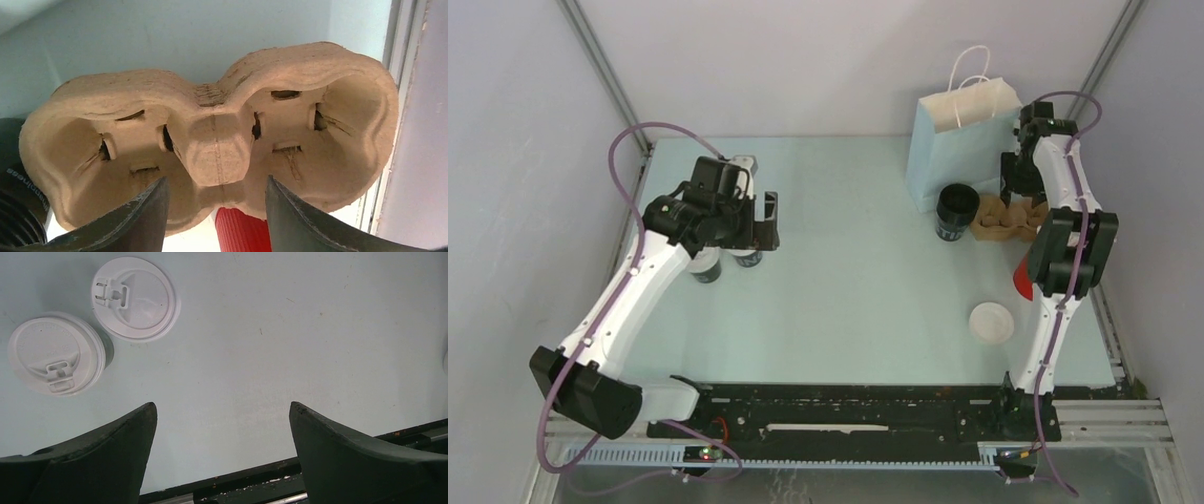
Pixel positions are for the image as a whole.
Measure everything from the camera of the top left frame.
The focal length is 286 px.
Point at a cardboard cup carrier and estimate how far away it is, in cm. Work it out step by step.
Position in the image: (215, 137)
Edges: (26, 170), (398, 115)
Size in the image = √((398 - 26)² + (170 - 115)²) = 376 px
Actual size ≈ 21.5 cm
Distance from the camera = focal length × actual size / size in the image = 286 × 21.5 / 376 = 16.4 cm
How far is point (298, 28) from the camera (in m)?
0.216
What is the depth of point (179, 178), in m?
0.205
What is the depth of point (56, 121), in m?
0.150
